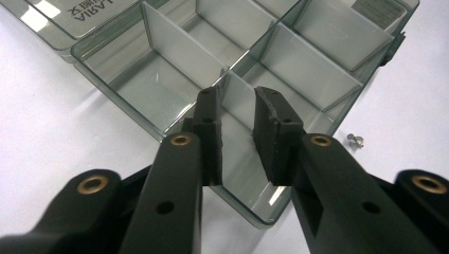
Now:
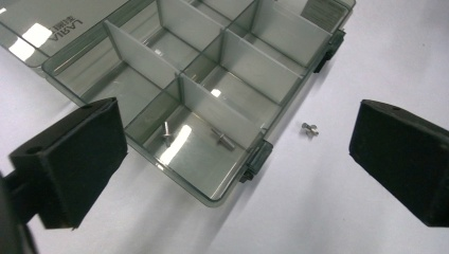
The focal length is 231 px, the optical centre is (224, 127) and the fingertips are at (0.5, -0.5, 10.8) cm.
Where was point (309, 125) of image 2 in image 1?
[355, 136]
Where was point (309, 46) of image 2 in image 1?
[361, 48]
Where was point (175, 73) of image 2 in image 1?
[222, 69]
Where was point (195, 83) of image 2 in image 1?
[245, 82]
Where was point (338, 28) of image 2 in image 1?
[397, 30]
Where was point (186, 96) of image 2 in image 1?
[227, 96]
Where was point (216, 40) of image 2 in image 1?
[266, 34]
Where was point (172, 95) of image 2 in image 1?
[217, 93]
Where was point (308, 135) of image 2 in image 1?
[352, 148]
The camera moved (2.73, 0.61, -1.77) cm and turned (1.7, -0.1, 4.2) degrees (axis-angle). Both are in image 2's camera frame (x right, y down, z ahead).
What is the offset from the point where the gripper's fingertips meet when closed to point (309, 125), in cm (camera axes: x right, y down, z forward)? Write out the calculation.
In image 1: (355, 136)
Lens distortion: small
With the camera's turn undone = (355, 136) rotated by (-1.7, 0.1, -4.2) degrees = (356, 133)
Shift in x = 356 - 309 = 47 px
Pixels from centre = 356 - 224 = 132 px
Depth = (focal length * move right - pixels from centre * move ahead) / shift = (231 * 2.73 - 132 * (-1.77)) / 47 = (630.63 - (-233.64)) / 47 = 864.27 / 47 = 18.4 cm
Right of the camera = (x - centre x) * depth / focal length = (309 - 224) * 18.4 / 231 = 6.8 cm
Down from the camera = (y - centre y) * depth / focal length = (125 - 127) * 18.4 / 231 = -0.2 cm
From the fingertips = (right, down, depth) - fingertips = (6.8, -0.2, 18.4) - (0.5, -0.5, 10.8) = (6.3, 0.3, 7.6) cm
Would the fingertips close on that exact spot? no
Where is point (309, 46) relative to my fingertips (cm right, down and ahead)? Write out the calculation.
In image 1: (361, 48)
Lens distortion: small
With the camera's turn undone = (361, 48) rotated by (-1.7, 0.1, -4.2) degrees = (354, 46)
Shift in x = 354 - 309 = 45 px
Pixels from centre = 354 - 224 = 130 px
Depth = (focal length * move right - pixels from centre * move ahead) / shift = (231 * 2.73 - 130 * (-1.77)) / 45 = (630.63 - (-230.1)) / 45 = 860.73 / 45 = 19.1 cm
Right of the camera = (x - centre x) * depth / focal length = (309 - 224) * 19.1 / 231 = 7.0 cm
Down from the camera = (y - centre y) * depth / focal length = (46 - 127) * 19.1 / 231 = -6.7 cm
From the fingertips = (right, down, depth) - fingertips = (7.0, -6.7, 19.1) - (0.5, -0.5, 10.8) = (6.5, -6.2, 8.3) cm
Would the fingertips close on that exact spot? no
